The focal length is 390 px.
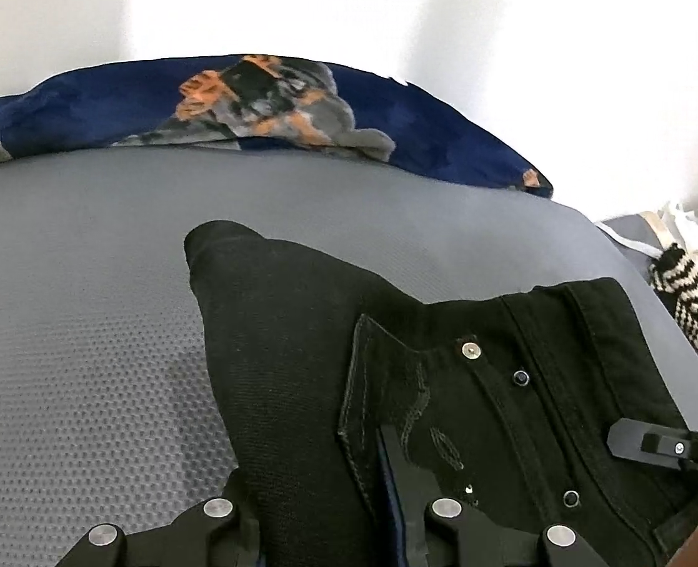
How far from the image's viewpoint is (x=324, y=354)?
130 millimetres

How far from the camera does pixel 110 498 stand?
0.143 meters

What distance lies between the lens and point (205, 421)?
7.65 inches

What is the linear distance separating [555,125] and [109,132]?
758 mm

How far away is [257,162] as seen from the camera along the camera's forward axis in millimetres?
449

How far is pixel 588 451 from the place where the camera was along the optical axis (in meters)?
0.148

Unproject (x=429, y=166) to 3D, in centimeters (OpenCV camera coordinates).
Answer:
(11.6, -17.1, 53.1)

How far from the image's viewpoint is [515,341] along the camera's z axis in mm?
184

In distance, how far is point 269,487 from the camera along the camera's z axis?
0.097 m

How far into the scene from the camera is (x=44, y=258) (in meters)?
0.252

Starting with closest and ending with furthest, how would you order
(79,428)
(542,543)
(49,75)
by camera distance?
(542,543) < (79,428) < (49,75)

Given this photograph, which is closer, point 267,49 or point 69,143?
point 69,143

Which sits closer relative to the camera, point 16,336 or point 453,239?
point 16,336

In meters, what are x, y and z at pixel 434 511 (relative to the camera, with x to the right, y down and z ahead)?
(0.020, 0.050, 0.073)

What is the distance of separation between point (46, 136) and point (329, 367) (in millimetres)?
488

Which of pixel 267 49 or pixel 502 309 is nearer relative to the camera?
pixel 502 309

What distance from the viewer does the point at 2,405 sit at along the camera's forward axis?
0.504 ft

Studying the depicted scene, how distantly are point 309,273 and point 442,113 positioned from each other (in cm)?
48.1

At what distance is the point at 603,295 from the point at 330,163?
0.379 metres

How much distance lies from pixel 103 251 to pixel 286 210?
181mm

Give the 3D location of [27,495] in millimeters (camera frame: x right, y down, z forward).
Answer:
(-169, 105, 124)

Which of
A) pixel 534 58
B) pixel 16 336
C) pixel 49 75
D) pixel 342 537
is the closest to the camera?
pixel 342 537

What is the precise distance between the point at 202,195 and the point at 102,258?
13.0cm
